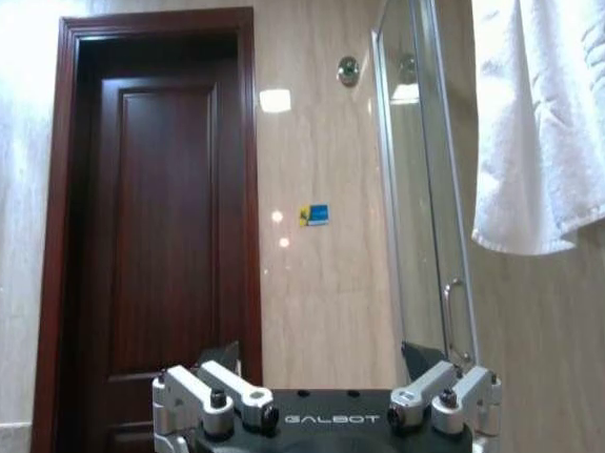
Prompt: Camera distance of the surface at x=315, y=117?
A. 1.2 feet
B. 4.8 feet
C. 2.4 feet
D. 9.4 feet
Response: B

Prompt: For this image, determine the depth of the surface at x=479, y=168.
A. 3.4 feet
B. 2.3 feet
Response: B

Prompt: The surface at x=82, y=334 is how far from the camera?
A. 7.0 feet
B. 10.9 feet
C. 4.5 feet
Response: C

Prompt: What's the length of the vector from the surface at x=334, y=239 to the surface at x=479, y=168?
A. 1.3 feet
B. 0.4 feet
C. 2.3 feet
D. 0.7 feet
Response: C

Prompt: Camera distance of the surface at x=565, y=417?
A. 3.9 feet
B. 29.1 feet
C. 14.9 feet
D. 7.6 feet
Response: A

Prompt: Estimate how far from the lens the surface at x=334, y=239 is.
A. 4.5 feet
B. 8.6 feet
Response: A

